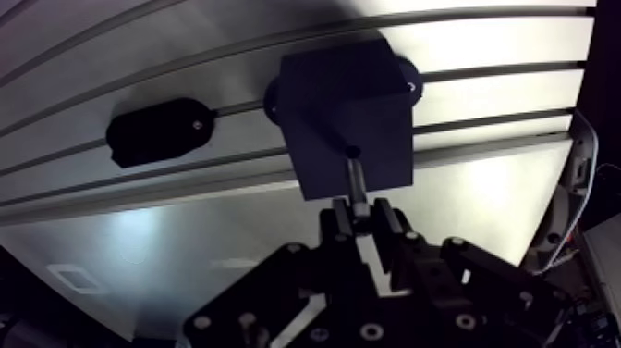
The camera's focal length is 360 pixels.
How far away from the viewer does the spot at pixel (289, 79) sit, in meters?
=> 0.213 m
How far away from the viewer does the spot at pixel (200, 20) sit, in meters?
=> 0.219 m
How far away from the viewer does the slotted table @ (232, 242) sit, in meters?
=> 0.388 m
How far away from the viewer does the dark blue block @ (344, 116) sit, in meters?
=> 0.192 m
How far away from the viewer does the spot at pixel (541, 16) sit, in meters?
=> 0.198 m
